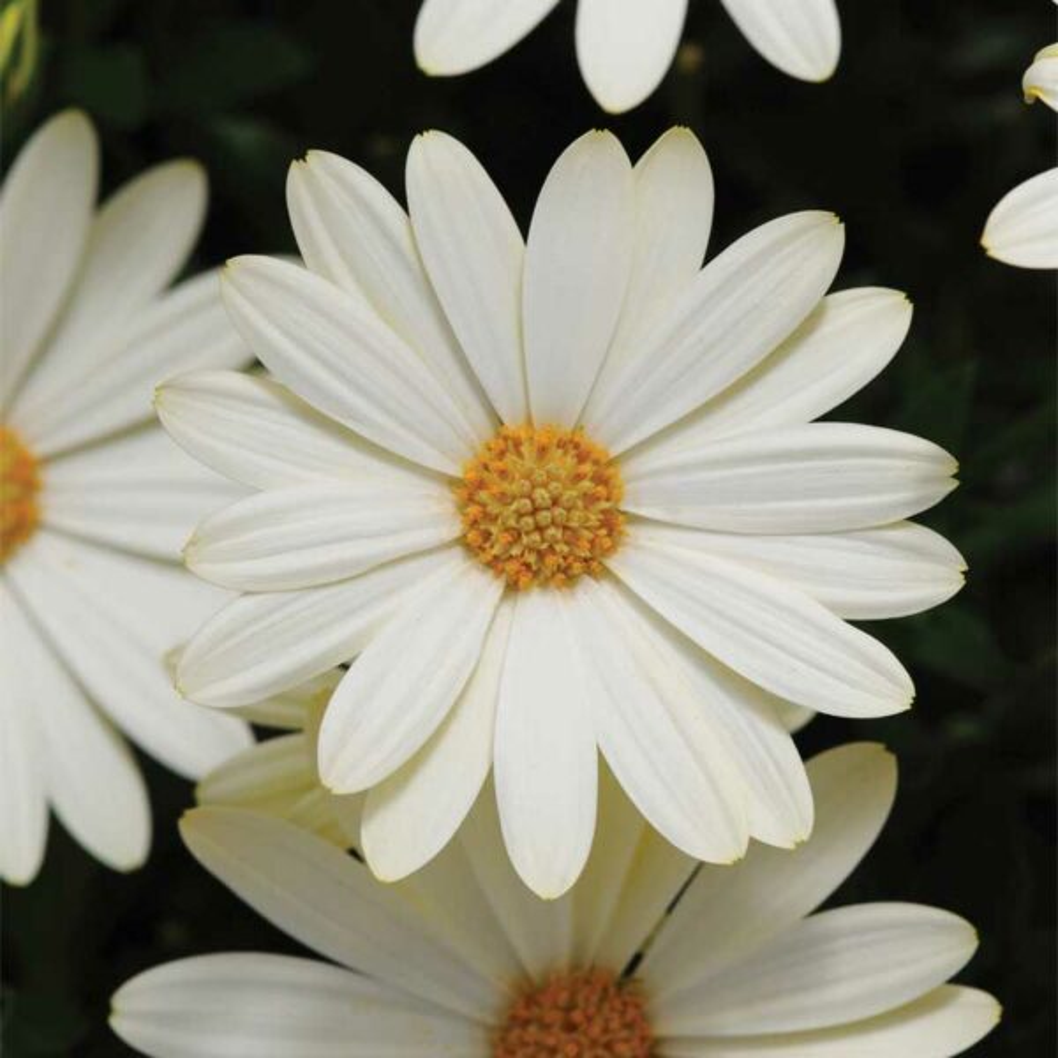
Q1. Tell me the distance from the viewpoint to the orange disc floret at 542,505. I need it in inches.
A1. 10.1in

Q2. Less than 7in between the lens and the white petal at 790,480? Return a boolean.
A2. False

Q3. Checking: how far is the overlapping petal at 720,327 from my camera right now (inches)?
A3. 9.7in

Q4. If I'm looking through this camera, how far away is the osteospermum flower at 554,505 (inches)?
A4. 10.2in

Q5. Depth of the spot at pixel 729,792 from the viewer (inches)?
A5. 9.5in

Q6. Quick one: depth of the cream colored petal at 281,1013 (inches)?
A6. 10.3in

